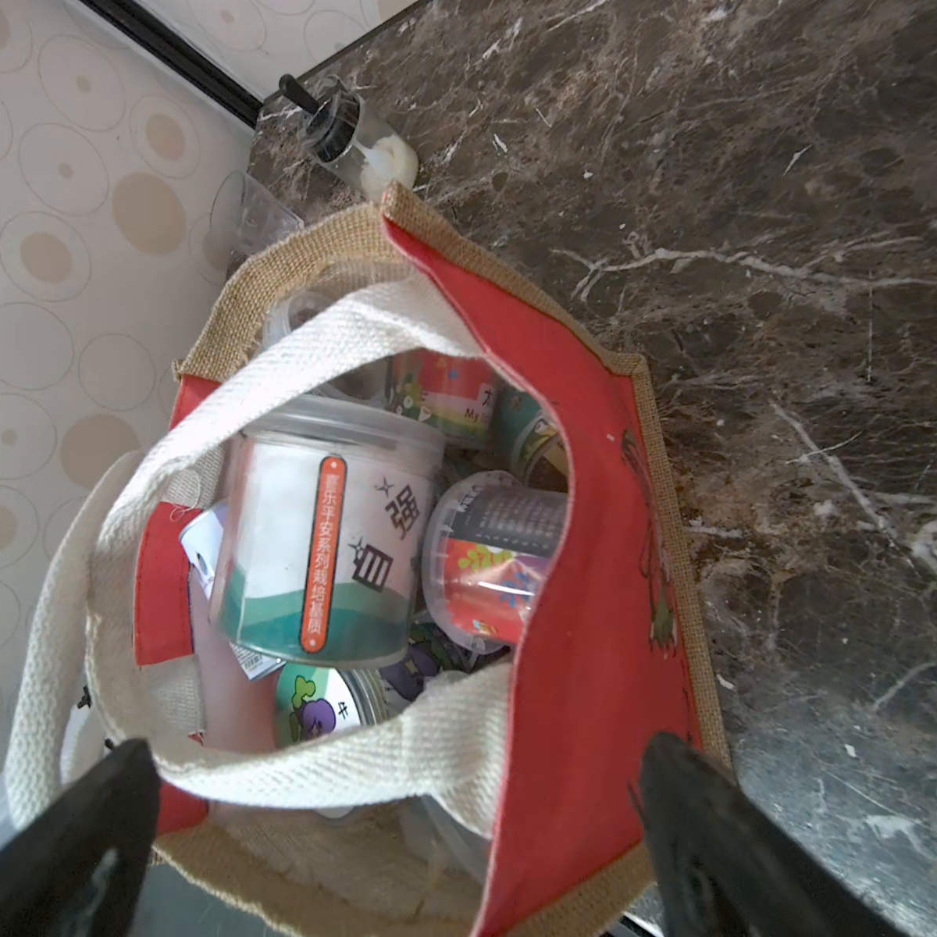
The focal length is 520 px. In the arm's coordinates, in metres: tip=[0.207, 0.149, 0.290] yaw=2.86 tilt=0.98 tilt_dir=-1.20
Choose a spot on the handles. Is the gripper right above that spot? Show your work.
Handles: pixel (299, 349)
Going straight down, the gripper lands at: (538, 722)
Gap right in the image ~ -0.046 m
Gap up in the image ~ 0.094 m
Image right, in the arm's axes = (cos(yaw), sin(yaw)) = (cos(2.86), sin(2.86)) = (-0.961, 0.278)
Image up, in the arm's axes = (-sin(yaw), cos(yaw)) = (-0.278, -0.961)
Move = gap right * image right + gap up * image up = -0.046 * (-0.961, 0.278) + 0.094 * (-0.278, -0.961) = (0.018, -0.103) m
Target = tip + move = (0.207, 0.149) + (0.018, -0.103) = (0.225, 0.046) m
Distance to move = sqrt(0.018**2 + (-0.103)**2) = 0.105 m
Lined up (within 0.02 m)? 0.105 >= 0.02, so no
